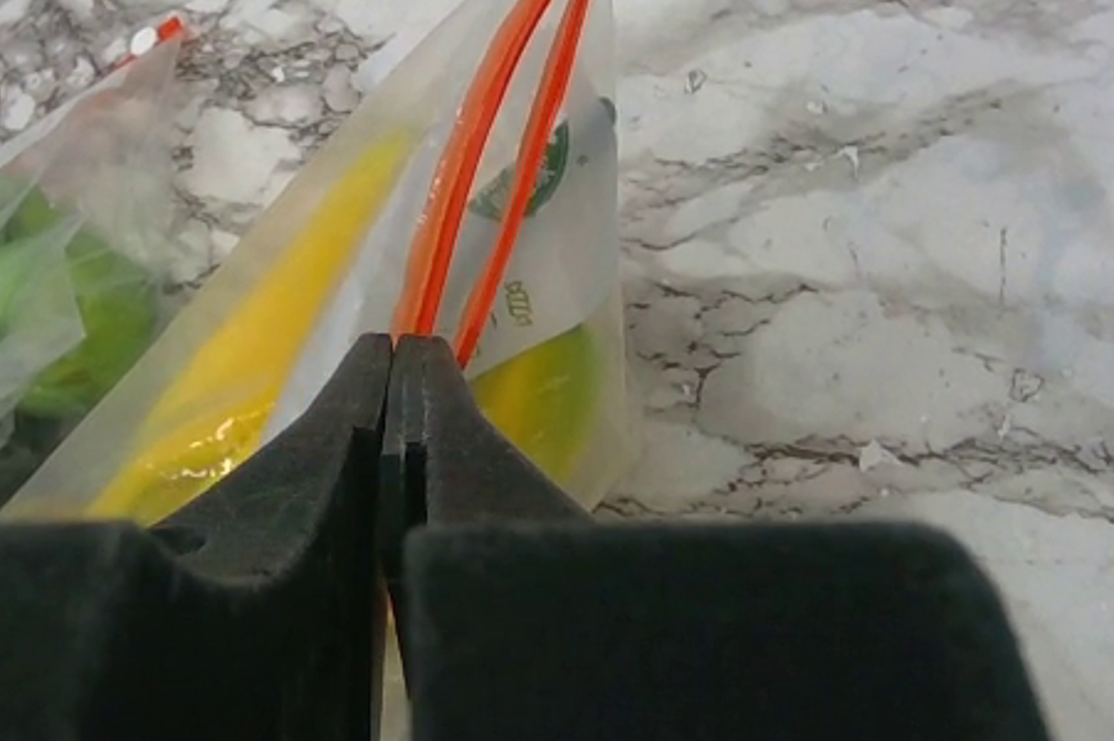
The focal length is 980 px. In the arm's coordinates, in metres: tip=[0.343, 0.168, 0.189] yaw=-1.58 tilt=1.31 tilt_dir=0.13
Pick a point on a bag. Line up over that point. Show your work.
Bag: pixel (6, 302)
Where the gripper would land: (692, 488)
Gap right in the image ≈ -0.195 m
Gap up in the image ≈ 0.063 m
Image right, in the arm's axes = (cos(yaw), sin(yaw)) = (cos(-1.58), sin(-1.58)) = (-0.009, -1.000)
Image up, in the arm's axes = (-sin(yaw), cos(yaw)) = (1.000, -0.009)
Move = gap right × image right + gap up × image up = -0.195 × (-0.009, -1.000) + 0.063 × (1.000, -0.009) = (0.065, 0.194) m
Target = tip + move = (0.343, 0.168) + (0.065, 0.194) = (0.408, 0.362) m
Length of the move = √(0.065² + 0.194²) = 0.205 m
Lined up before the move (within 0.02 m)? 0.205 ≥ 0.02, so no
